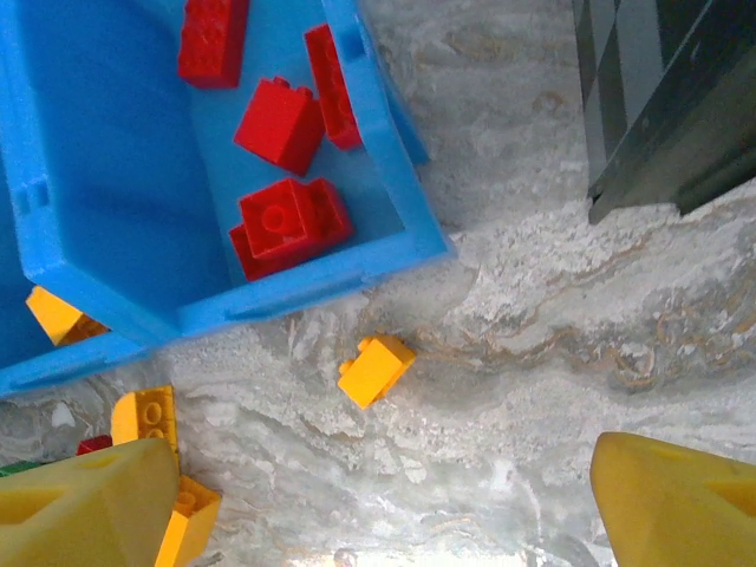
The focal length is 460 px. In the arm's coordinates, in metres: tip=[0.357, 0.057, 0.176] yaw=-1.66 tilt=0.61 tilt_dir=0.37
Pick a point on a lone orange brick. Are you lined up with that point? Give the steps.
Lone orange brick: pixel (377, 367)
Going straight down, the gripper lands at: (473, 378)
Error right in the picture ≈ -0.042 m
Error up in the picture ≈ 0.008 m
Picture right, in the arm's axes = (cos(yaw), sin(yaw)) = (cos(-1.66), sin(-1.66)) = (-0.089, -0.996)
Picture up, in the arm's axes = (-sin(yaw), cos(yaw)) = (0.996, -0.089)
Move = error right × picture right + error up × picture up = -0.042 × (-0.089, -0.996) + 0.008 × (0.996, -0.089) = (0.012, 0.041) m
Goal = tip + move = (0.357, 0.057) + (0.012, 0.041) = (0.369, 0.098) m
Distance to move = √(0.012² + 0.041²) = 0.043 m
Lined up (within 0.02 m)? 0.043 ≥ 0.02, so no
